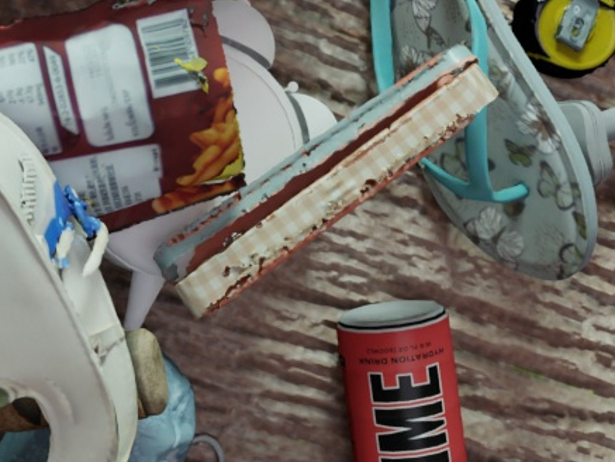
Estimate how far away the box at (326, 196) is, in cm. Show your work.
Edge pixels: (175, 288), (479, 67)
Physical size ≈ 18.1 cm
Apparent size = √((479 - 175)² + (288 - 67)²) = 376 px
Focal length ≈ 1290 px
Distance from the camera = focal length × physical size / apparent size = 1290 × 18.1 / 376 = 62.1 cm
